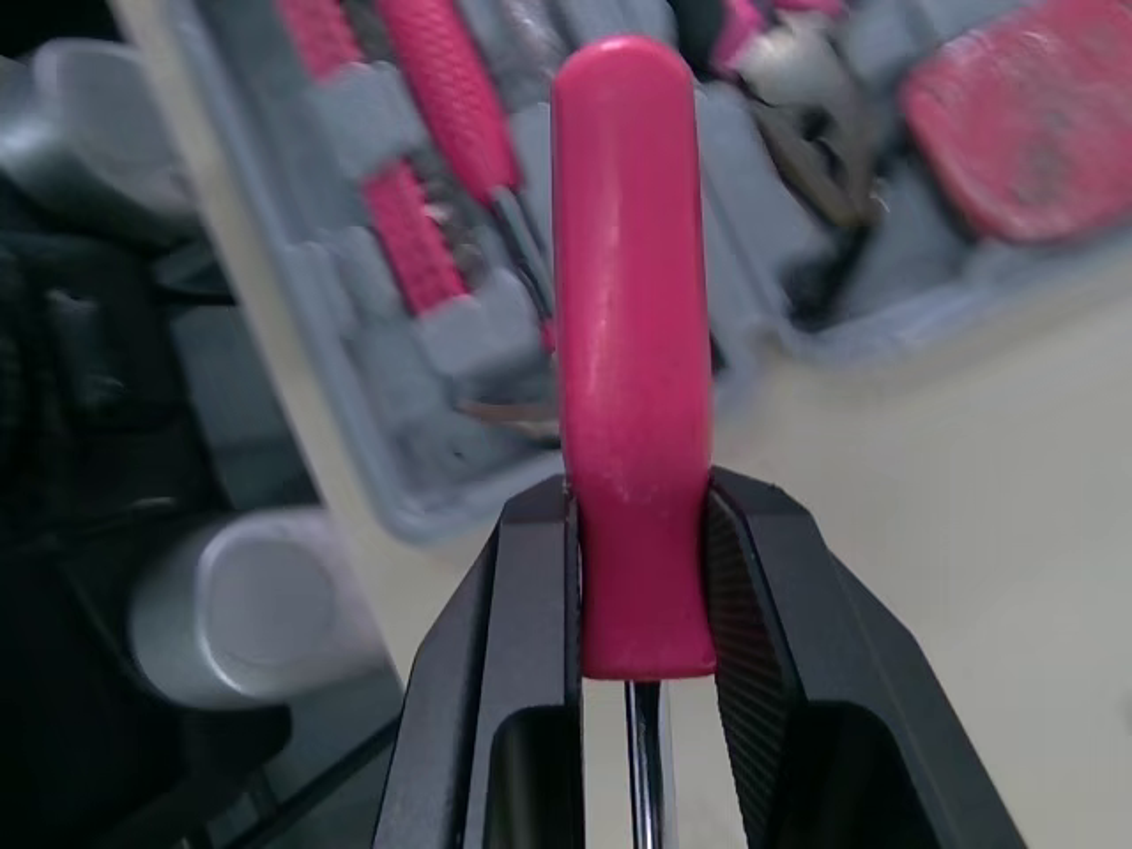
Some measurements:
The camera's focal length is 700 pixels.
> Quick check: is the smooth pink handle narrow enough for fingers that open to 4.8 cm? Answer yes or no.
Yes
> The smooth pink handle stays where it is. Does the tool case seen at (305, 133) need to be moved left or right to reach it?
right
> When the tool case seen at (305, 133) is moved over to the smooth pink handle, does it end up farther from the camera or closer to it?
closer
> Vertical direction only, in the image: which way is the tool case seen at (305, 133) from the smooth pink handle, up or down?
up
